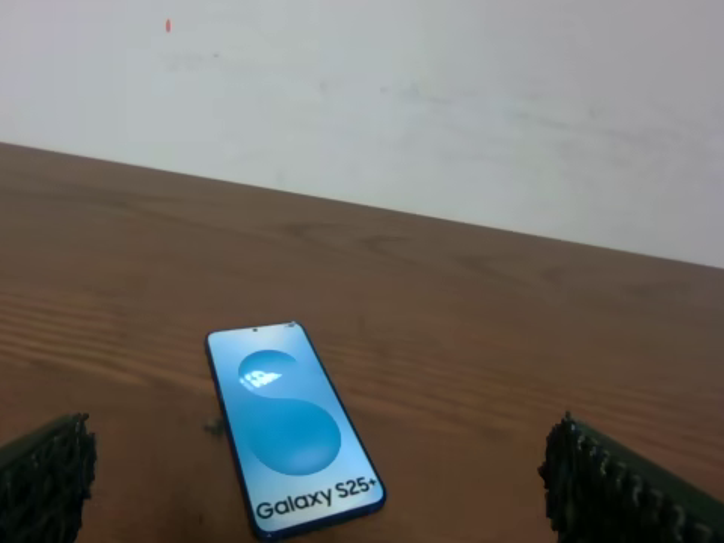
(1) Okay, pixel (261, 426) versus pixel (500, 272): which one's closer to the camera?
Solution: Pixel (261, 426).
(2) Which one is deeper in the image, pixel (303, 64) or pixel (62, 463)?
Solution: Pixel (303, 64).
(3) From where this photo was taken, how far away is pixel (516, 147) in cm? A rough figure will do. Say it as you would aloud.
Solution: Fifty-nine centimetres.
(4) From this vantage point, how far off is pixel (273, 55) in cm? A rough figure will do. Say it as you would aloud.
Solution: Fifty-three centimetres.
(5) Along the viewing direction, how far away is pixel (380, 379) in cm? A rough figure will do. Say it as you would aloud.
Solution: Thirty-six centimetres.
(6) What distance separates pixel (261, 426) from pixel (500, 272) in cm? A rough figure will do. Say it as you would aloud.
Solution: Thirty-four centimetres.
